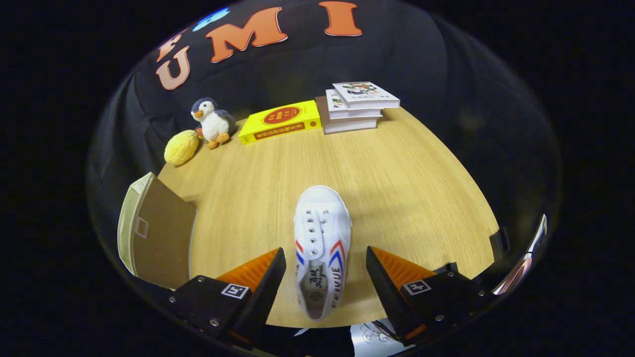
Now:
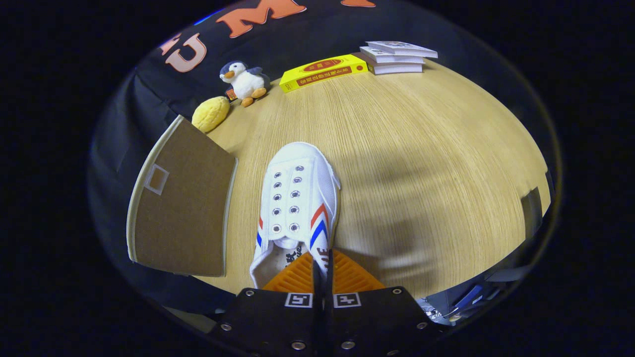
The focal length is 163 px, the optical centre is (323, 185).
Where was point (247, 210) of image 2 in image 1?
[204, 253]
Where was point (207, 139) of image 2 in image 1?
[172, 194]
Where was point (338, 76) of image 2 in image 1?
[291, 132]
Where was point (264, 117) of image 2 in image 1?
[223, 168]
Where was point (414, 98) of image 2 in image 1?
[347, 168]
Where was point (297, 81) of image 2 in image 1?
[254, 135]
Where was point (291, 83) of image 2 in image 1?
[249, 136]
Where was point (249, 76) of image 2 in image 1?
[216, 118]
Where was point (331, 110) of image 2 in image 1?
[271, 176]
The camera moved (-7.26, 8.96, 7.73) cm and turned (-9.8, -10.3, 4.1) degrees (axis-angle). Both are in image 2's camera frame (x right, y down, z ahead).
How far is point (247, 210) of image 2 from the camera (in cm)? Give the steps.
In image 1: (204, 253)
Lens distortion: too large to triangulate
Depth by eye ≈ 23.8 cm
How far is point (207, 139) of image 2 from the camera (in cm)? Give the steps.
In image 1: (172, 194)
Lens distortion: too large to triangulate
Depth by eye ≈ 21.7 cm
